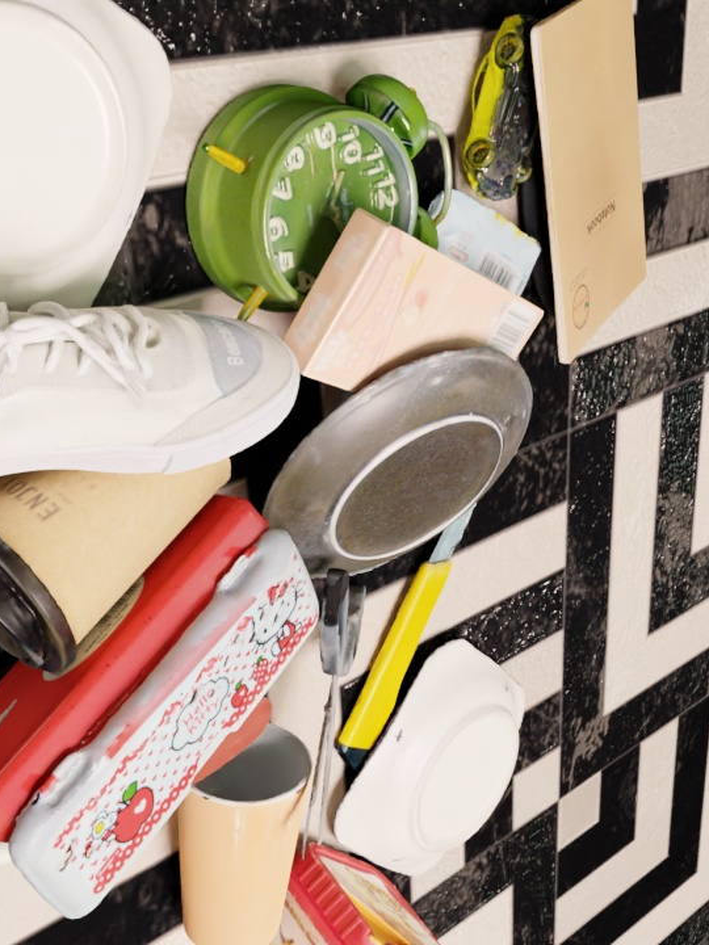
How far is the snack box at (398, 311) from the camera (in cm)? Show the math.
Opposite edges: (329, 256), (515, 357)
Real size parallel to the image plane: about 11.3 cm
Apparent size = sqrt((515 - 329)^2 + (357 - 256)^2) = 212 px
Focal length: about 1200 px
Distance from the camera = focal length * real size / apparent size = 1200 * 11.3 / 212 = 64.0 cm
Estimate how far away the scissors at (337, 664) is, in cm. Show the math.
Opposite edges: (342, 570), (307, 850)
Real size parallel to the image plane: about 16.4 cm
Apparent size = sqrt((342 - 307)^2 + (850 - 570)^2) = 282 px
Distance from the camera = focal length * real size / apparent size = 1200 * 16.4 / 282 = 69.8 cm
